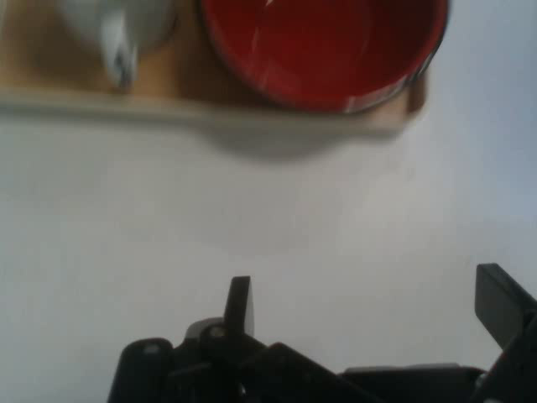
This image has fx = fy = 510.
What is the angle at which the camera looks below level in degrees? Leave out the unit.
79
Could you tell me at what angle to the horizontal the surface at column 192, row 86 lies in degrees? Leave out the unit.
4
